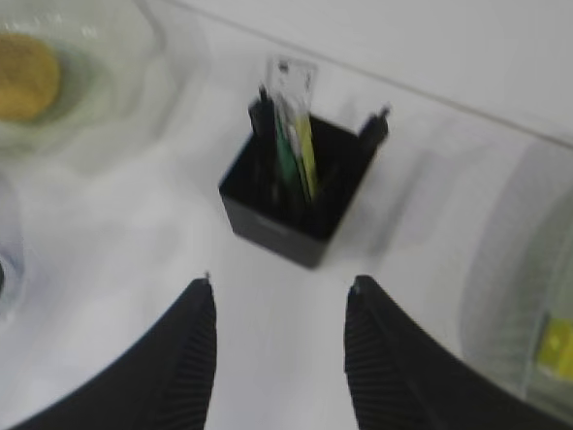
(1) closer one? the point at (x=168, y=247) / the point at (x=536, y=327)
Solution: The point at (x=536, y=327).
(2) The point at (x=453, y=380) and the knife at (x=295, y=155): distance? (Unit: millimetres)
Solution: 237 millimetres.
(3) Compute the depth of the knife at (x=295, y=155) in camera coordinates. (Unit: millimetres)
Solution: 303 millimetres.
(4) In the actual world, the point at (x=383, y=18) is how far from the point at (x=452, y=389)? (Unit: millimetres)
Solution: 425 millimetres.
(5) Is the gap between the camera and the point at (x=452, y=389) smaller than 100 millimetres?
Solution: Yep.
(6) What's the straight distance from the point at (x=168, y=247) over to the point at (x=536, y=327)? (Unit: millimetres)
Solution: 254 millimetres.
